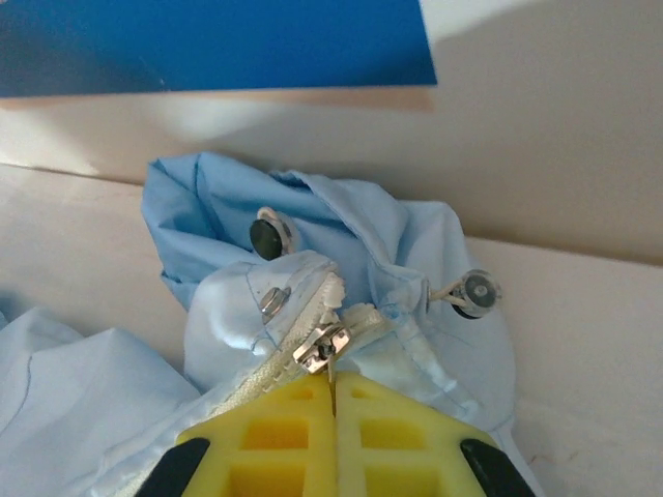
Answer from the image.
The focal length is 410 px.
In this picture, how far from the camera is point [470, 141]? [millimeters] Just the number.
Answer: 193
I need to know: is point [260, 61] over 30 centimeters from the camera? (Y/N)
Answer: N.
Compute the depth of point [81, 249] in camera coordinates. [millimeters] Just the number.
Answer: 434
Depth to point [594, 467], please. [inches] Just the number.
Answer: 7.8
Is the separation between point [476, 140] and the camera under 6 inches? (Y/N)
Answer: N.
